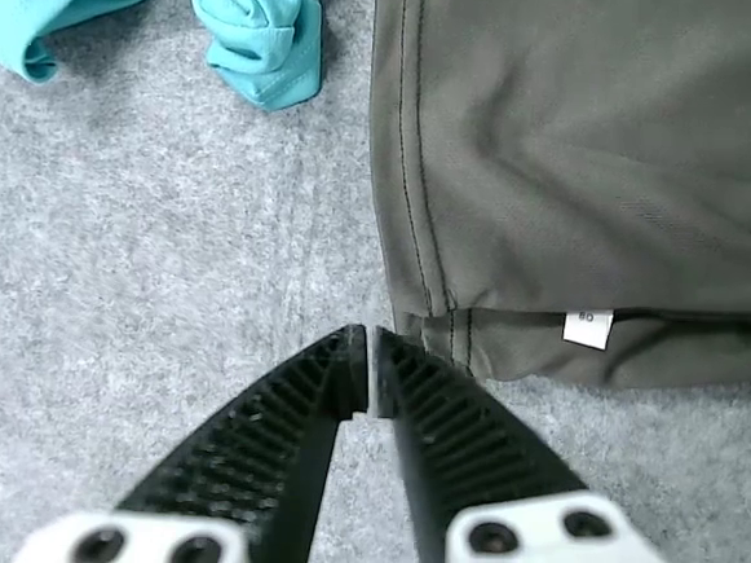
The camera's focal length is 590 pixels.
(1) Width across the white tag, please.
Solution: Close to 0.6 in.
